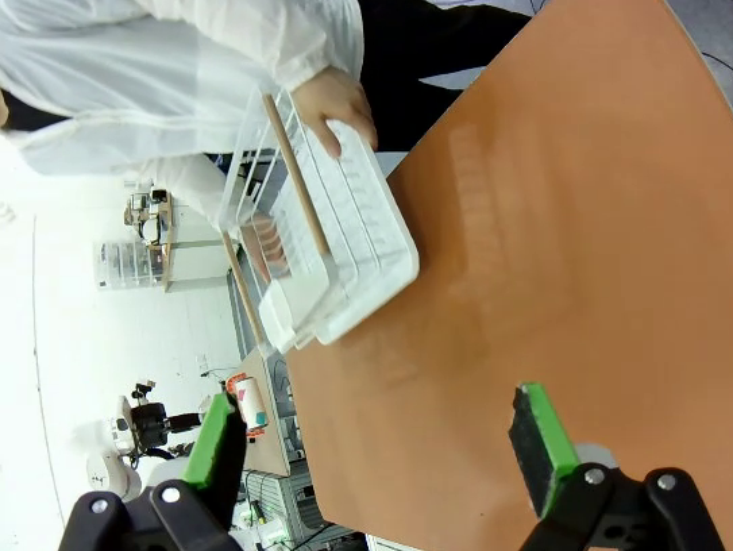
I'd like the distance from the camera to the table seen at (586, 220). No need to be exact. Spell it out. forty-three centimetres
The surface at (20, 222) — depth? No need to be exact. Spell it out. three hundred thirty-seven centimetres
What's the straight distance from the surface at (20, 222) over to the table seen at (586, 220)? No need to be exact. Spell it out. four hundred twenty-nine centimetres
